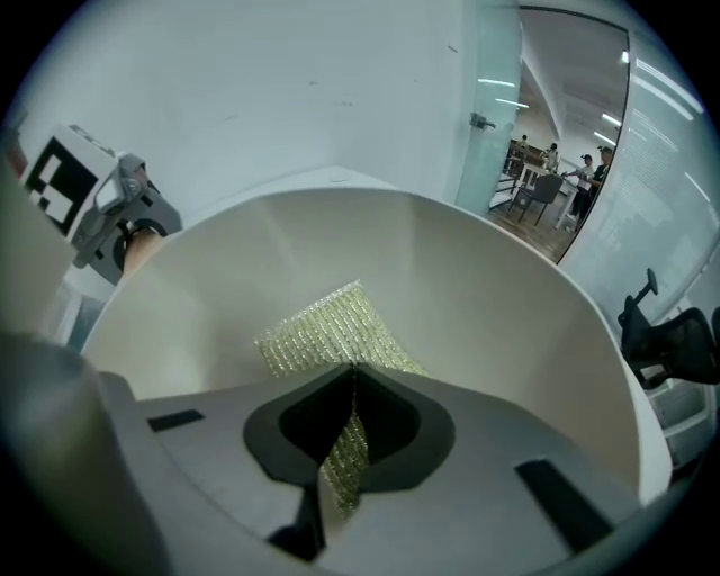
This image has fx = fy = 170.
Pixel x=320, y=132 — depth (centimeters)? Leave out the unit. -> 48.1
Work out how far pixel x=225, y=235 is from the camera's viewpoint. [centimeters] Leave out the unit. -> 12.0
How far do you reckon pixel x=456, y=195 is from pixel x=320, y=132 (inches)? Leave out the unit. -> 35.7
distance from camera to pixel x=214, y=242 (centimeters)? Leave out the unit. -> 11.7
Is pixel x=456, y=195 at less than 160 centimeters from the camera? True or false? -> True
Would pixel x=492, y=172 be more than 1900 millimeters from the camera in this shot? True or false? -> False
